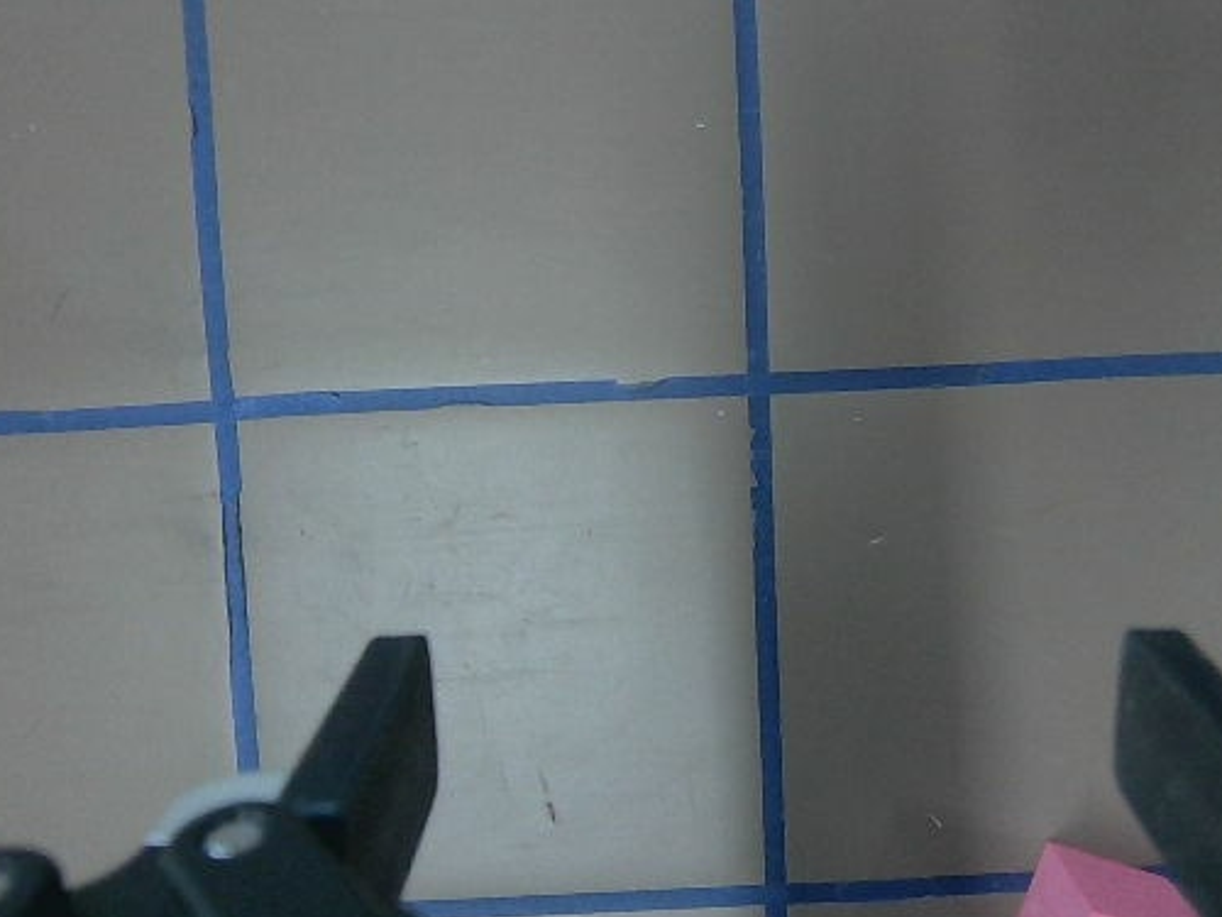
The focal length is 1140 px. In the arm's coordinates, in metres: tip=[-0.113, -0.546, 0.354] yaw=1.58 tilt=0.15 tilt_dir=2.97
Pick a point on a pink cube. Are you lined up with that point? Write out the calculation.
Pink cube: pixel (1098, 913)
Spot straight below the gripper: (715, 426)
Offset right in the picture ≈ 0.152 m
Offset up in the picture ≈ -0.197 m
Picture right, in the arm's axes = (cos(yaw), sin(yaw)) = (cos(1.58), sin(1.58)) = (-0.009, 1.000)
Picture up, in the arm's axes = (-sin(yaw), cos(yaw)) = (-1.000, -0.009)
Move = offset right × picture right + offset up × picture up = 0.152 × (-0.009, 1.000) + (-0.197) × (-1.000, -0.009) = (0.196, 0.154) m
Goal = tip + move = (-0.113, -0.546) + (0.196, 0.154) = (0.083, -0.392) m
Length of the move = √(0.196² + 0.154²) = 0.249 m
Lined up (within 0.02 m)? 0.249 ≥ 0.02, so no
